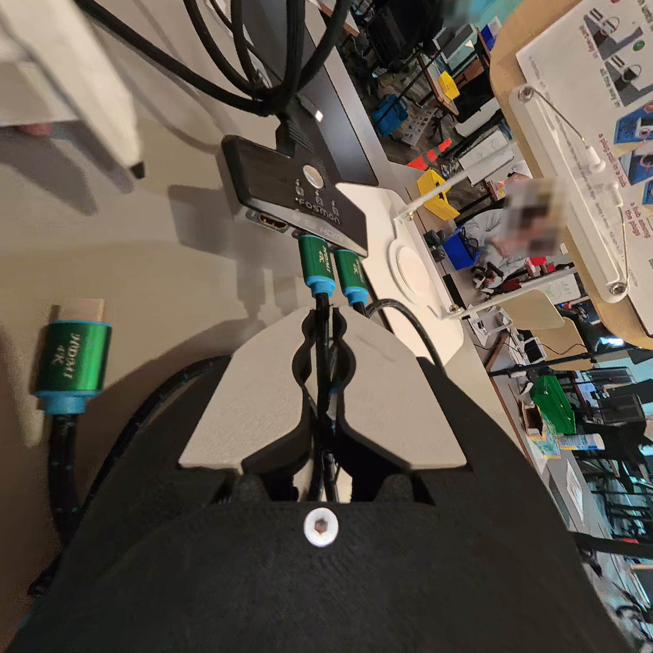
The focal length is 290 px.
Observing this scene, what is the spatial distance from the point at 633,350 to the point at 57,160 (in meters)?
1.629

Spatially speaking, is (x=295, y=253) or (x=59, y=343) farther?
(x=295, y=253)

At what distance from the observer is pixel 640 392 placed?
328.5cm

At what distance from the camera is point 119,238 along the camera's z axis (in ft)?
0.483

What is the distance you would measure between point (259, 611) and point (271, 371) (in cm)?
5.5

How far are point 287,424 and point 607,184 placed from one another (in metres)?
0.345

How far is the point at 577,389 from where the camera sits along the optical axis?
2.994m

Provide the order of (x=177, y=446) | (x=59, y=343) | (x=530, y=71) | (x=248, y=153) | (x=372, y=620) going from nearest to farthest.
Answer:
(x=372, y=620) → (x=177, y=446) → (x=59, y=343) → (x=248, y=153) → (x=530, y=71)

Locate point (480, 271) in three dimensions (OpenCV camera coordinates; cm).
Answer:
(99.6, -35.9, 187.8)

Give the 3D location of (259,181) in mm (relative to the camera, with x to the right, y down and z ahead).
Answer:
(-31, -67, 132)

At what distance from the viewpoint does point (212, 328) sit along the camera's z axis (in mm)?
165

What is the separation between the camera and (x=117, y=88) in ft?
0.306

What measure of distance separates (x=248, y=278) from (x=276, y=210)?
69 mm

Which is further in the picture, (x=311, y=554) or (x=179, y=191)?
(x=179, y=191)

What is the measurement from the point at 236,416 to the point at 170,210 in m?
0.150

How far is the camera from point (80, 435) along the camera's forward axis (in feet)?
0.376

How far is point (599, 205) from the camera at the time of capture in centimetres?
26.1

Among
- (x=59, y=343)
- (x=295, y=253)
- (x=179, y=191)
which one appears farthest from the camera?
(x=295, y=253)

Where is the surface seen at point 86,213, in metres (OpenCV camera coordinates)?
(-0.118, -0.055, 0.140)

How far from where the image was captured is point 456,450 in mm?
67

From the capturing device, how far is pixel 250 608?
0.135 ft

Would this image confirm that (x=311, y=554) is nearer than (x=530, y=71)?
Yes

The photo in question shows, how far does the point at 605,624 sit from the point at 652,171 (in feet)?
1.145
